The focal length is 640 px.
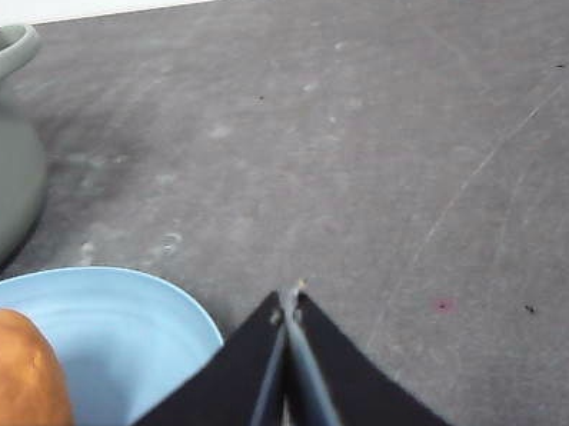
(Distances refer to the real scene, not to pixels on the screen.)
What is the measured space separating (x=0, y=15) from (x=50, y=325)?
1.960 ft

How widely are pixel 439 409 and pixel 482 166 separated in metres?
0.169

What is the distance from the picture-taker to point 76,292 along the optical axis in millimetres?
329

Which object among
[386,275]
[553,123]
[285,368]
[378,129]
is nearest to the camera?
[285,368]

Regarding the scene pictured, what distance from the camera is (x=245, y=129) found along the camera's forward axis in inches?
18.63

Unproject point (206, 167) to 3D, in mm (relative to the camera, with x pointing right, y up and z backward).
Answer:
(-53, 31, -439)

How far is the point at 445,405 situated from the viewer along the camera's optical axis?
0.253 m

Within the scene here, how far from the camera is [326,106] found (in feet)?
1.565

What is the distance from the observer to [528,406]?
0.245 m

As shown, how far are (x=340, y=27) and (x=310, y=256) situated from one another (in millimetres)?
329

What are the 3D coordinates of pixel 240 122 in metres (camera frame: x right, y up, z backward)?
(-0.033, 0.069, -0.485)

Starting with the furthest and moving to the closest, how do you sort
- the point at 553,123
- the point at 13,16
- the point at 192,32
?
the point at 13,16 → the point at 192,32 → the point at 553,123

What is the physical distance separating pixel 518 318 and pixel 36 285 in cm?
23.2

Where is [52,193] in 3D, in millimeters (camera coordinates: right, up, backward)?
(-162, 14, -450)

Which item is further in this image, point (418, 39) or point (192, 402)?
point (418, 39)

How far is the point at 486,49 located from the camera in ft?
1.638

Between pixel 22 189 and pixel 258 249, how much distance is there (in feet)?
0.463

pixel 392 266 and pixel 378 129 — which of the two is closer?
pixel 392 266

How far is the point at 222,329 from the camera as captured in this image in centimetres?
31.2

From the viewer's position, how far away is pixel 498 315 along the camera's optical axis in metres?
0.283

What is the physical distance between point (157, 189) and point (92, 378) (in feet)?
0.523

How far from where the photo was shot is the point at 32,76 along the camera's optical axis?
0.654m

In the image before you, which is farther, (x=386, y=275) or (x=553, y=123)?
(x=553, y=123)
